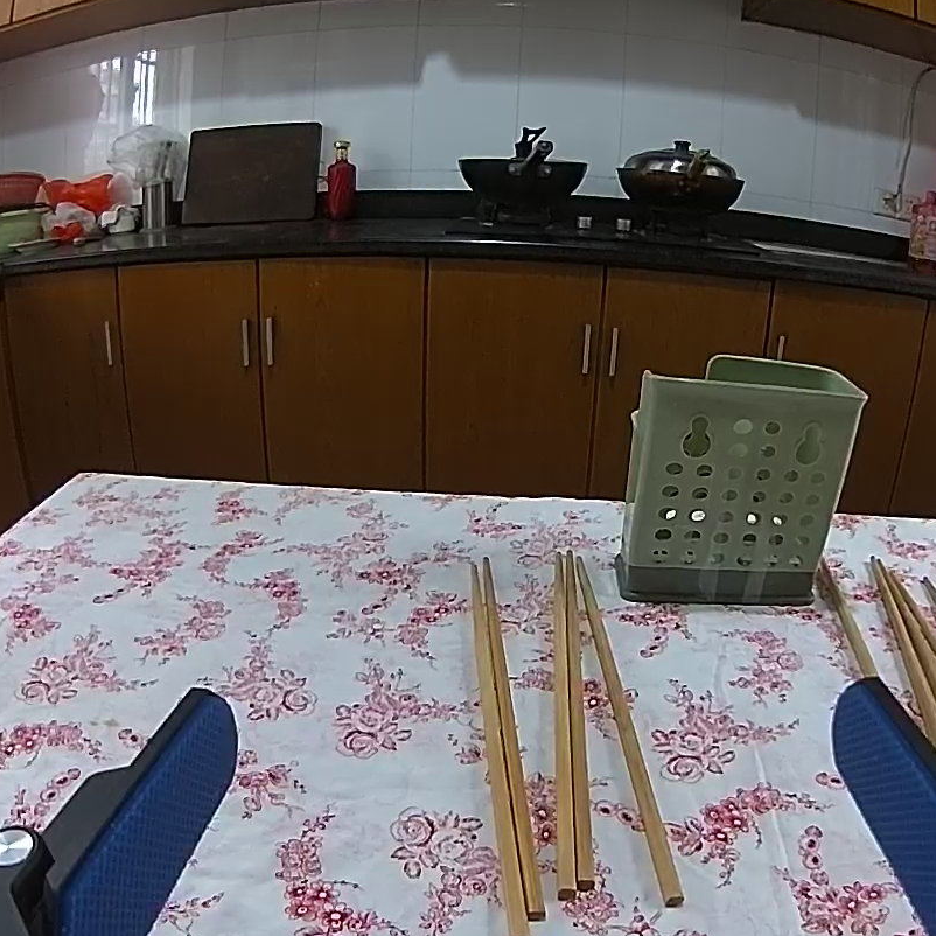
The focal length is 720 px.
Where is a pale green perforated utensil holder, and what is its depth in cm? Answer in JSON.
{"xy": [744, 486], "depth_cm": 40.9}
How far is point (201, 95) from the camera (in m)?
1.780
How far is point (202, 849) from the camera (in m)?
0.235
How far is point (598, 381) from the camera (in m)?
1.571
